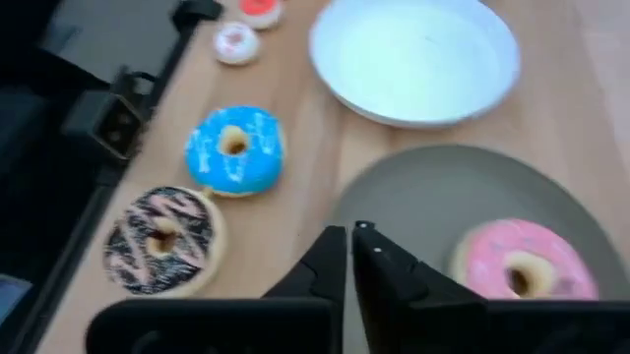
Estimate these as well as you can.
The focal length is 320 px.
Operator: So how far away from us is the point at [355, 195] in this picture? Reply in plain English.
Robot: Roughly 23.9 cm from the viewpoint.
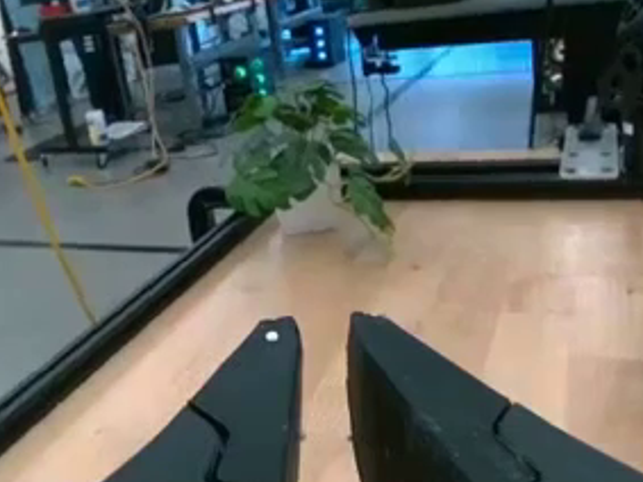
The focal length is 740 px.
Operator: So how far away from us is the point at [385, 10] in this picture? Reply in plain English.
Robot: Roughly 125.1 cm from the viewpoint.
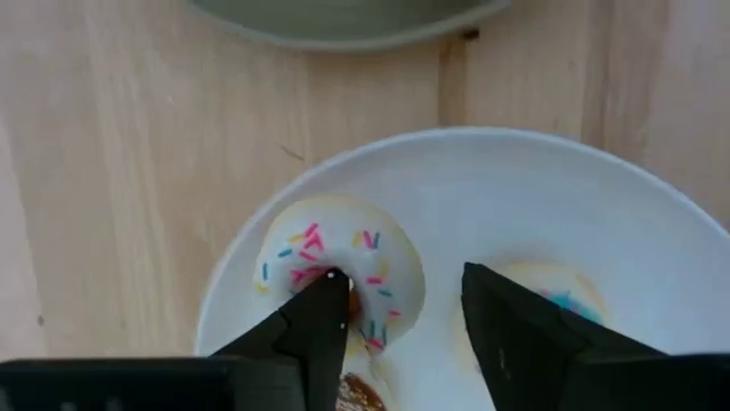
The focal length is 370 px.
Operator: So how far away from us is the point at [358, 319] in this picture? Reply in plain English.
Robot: Roughly 10.5 cm from the viewpoint.
